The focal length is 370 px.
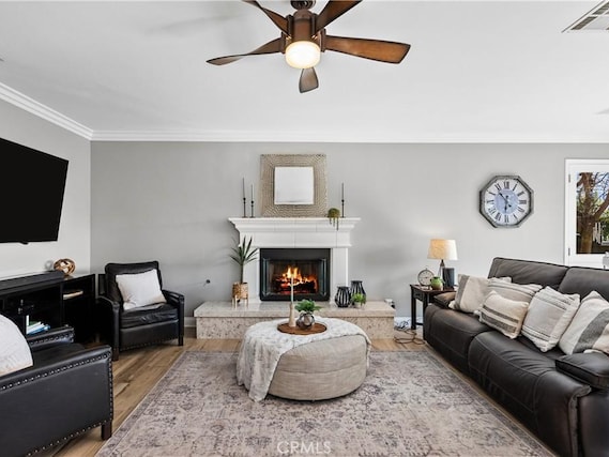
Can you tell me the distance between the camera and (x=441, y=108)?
405cm

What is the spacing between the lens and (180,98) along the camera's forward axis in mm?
3665

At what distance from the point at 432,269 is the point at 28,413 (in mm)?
4524

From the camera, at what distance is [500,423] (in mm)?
2550

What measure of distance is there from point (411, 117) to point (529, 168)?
2039mm

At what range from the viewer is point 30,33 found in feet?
7.91

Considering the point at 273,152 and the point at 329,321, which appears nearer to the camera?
the point at 329,321

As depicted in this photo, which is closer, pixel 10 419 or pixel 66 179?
pixel 10 419

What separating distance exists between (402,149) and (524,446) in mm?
3673

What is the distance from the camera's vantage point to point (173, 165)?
4.88 metres

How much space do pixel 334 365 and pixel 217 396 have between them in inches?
37.1

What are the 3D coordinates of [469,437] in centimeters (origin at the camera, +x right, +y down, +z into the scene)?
(103, 130, 238)

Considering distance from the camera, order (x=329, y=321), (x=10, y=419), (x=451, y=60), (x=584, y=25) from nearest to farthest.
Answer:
(x=10, y=419) → (x=584, y=25) → (x=451, y=60) → (x=329, y=321)

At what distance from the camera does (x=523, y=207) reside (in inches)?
203

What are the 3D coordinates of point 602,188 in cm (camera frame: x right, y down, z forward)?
(403, -54, 525)

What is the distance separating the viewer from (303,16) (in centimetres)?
200

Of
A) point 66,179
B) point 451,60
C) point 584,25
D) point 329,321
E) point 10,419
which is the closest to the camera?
point 10,419

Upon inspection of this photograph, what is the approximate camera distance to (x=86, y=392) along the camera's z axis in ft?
6.96

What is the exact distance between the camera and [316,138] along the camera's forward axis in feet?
16.3

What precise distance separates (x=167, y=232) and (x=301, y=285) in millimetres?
1901

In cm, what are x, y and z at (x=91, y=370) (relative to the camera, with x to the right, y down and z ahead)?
(-125, 83, 215)

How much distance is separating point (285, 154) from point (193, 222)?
1510 millimetres
